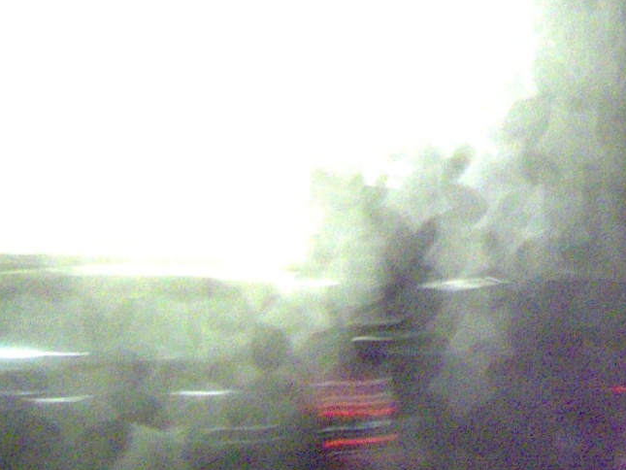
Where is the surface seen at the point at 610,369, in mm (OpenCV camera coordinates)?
(2016, 872, 6278)

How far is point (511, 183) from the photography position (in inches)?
783

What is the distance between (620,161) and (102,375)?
14385 mm

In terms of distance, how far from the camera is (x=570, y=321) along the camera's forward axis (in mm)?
6529

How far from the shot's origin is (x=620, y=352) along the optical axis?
631 centimetres

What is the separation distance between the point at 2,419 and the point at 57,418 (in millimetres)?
263

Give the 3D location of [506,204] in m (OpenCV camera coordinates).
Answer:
(4.08, -0.63, 20.00)

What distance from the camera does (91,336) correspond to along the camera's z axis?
16.5 ft

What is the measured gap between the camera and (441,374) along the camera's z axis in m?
6.57

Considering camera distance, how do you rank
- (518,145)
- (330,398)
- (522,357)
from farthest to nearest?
1. (518,145)
2. (522,357)
3. (330,398)

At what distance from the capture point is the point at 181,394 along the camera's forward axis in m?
4.71

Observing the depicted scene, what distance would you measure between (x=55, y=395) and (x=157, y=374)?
1.68 ft

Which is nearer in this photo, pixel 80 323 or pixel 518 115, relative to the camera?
pixel 80 323

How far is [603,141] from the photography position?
17672mm

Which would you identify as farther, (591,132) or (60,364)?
(591,132)

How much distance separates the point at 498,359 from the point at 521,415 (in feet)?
1.28

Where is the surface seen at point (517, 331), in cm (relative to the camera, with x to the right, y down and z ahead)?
(141, 64, 649)

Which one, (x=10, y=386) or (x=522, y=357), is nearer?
(x=10, y=386)

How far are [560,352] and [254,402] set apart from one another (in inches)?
105

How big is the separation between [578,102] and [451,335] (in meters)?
12.8

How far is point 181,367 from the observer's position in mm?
4809

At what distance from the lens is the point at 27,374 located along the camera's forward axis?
15.9 ft

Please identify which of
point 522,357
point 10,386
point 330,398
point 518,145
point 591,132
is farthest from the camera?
point 518,145
